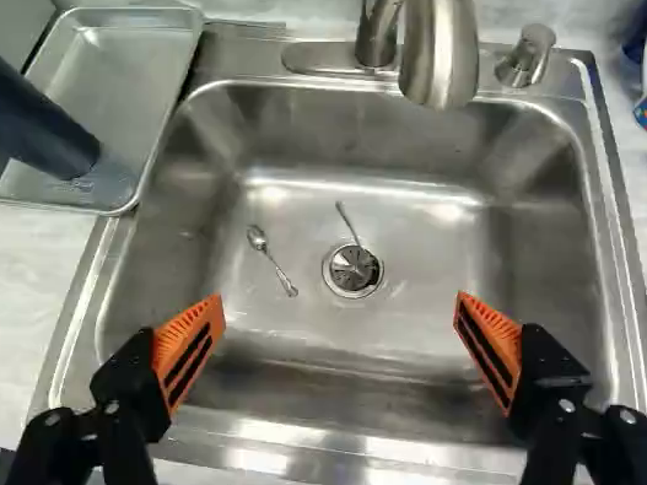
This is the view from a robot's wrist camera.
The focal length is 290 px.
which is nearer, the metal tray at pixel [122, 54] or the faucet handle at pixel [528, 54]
Pretty sure it's the faucet handle.
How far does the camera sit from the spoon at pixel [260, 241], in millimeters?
About 547 millimeters.
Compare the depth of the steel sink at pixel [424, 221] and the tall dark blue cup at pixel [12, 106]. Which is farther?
The steel sink, it's more distant.
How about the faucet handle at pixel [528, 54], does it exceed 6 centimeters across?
no
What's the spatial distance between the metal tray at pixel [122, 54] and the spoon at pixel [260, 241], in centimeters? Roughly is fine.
That's roughly 35 centimeters.
